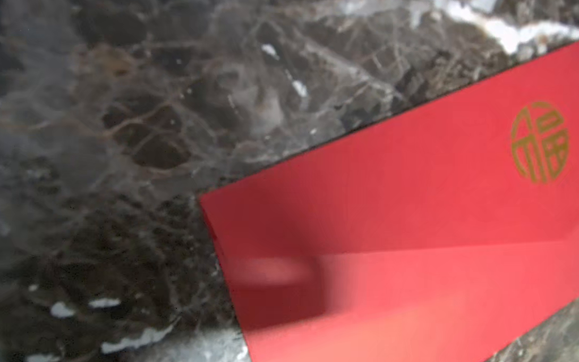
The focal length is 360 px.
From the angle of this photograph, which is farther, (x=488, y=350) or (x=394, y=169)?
(x=488, y=350)

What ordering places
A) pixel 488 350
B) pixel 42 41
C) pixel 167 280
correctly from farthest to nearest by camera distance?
1. pixel 488 350
2. pixel 167 280
3. pixel 42 41

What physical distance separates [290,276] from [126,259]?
4.6 cm

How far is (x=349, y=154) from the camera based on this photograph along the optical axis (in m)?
0.105

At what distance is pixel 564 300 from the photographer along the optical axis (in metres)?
0.176

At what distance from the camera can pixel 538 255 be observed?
157 mm

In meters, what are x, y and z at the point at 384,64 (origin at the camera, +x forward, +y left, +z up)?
(0.103, -0.026, 0.030)

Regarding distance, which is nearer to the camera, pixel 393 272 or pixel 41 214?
pixel 41 214

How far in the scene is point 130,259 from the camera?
0.275 ft

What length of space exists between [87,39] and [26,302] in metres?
0.056

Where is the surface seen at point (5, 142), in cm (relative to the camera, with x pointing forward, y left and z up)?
(6.7, 5.8, 0.7)

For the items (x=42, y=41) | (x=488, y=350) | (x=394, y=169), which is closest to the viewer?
(x=42, y=41)

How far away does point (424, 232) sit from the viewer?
0.409ft

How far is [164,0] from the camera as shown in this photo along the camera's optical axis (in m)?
0.075

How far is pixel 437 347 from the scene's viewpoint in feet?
0.473

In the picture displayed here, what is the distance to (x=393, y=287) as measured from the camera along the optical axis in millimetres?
125

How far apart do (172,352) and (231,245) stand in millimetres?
32

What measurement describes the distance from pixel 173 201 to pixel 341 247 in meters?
0.053

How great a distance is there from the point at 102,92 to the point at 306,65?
0.049 meters

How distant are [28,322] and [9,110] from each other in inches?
1.78

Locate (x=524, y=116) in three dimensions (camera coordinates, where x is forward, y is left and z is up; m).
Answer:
(0.132, -0.080, 0.021)

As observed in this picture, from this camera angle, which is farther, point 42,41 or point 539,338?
point 539,338

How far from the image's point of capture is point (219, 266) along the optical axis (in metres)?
0.095
